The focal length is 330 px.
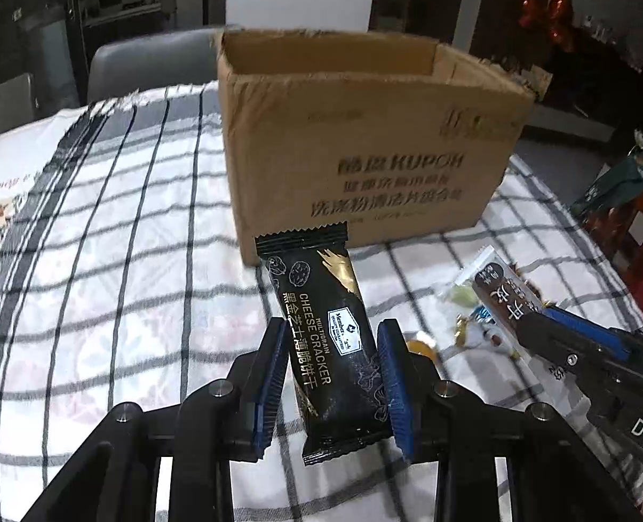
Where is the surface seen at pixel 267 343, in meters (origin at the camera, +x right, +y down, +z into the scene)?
(-0.018, 0.027, 0.104)

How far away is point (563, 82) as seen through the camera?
6.365 ft

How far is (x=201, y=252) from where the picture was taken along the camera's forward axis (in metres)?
0.266

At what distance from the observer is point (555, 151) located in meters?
2.155

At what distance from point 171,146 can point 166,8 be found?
52.55 inches

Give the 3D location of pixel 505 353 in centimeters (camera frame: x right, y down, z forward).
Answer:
(14.2, 7.4, 21.9)

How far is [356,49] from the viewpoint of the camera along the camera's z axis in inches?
10.67

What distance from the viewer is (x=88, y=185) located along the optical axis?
1.048 ft

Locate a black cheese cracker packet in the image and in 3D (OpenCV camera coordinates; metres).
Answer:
[324, 341], at (0.001, 0.029, 0.117)

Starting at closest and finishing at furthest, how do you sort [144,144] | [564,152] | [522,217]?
[522,217]
[144,144]
[564,152]

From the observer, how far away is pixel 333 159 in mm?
198

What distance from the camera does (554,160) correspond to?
2.043 m

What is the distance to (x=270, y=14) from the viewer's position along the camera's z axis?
40.32 inches

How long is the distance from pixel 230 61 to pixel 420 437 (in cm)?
30.5

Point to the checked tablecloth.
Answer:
[124, 256]

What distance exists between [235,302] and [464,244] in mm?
215

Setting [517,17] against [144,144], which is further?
[517,17]

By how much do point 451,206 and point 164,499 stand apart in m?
0.310

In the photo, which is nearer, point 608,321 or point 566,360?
point 566,360
